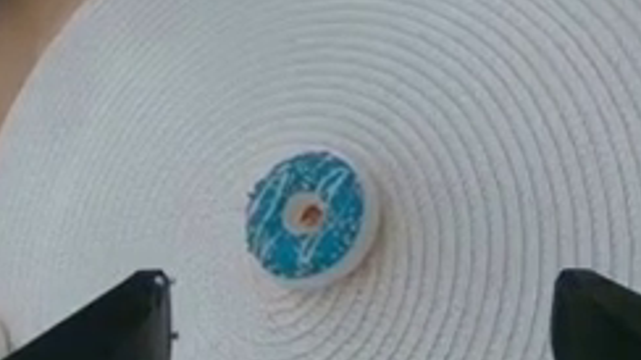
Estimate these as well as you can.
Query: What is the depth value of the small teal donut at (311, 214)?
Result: about 296 mm
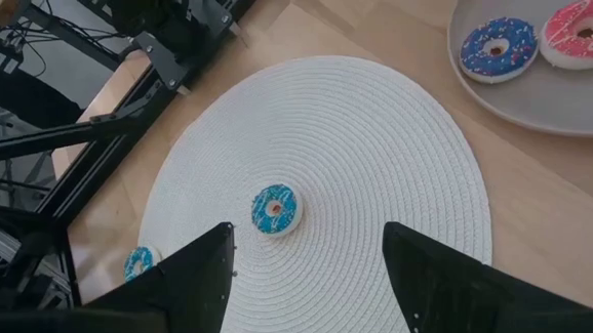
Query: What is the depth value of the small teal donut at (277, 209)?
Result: about 298 mm
